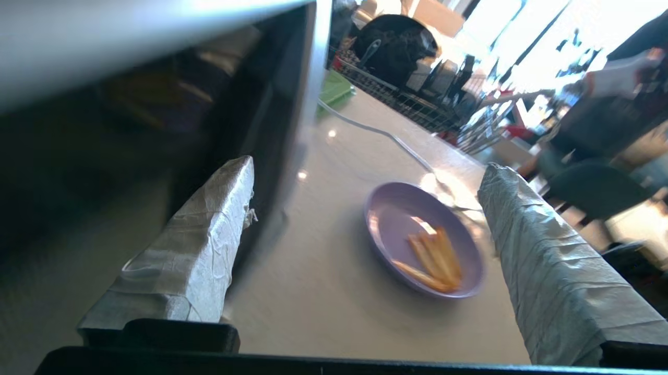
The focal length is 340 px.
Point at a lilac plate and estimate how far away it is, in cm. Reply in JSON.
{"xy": [402, 209], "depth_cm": 52.3}
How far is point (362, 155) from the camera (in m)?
0.58
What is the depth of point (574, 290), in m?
0.08
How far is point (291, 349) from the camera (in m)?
0.30
